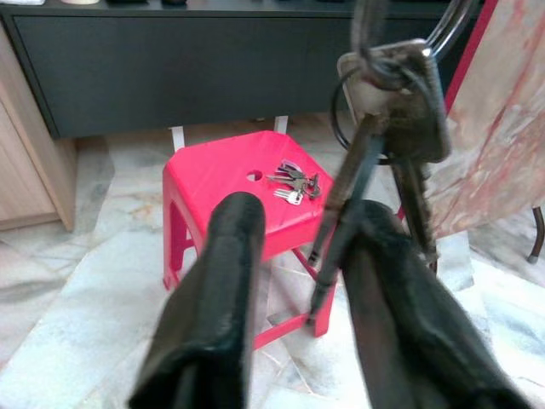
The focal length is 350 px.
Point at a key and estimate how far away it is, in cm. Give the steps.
Location: (294, 196)
Edges: (274, 194), (301, 198)
Size in pixels = √((301 − 274)² + (198 − 194)²) = 27 px
Actual size ≈ 4.5 cm
Distance from the camera = focal length × actual size ÷ size in pixels = 350 × 4.5 ÷ 27 = 58.3 cm
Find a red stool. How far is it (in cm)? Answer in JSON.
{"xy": [203, 172], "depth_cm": 60.8}
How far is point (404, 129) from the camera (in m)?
0.085
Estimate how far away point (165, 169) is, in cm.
63.9
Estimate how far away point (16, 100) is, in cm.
79.3
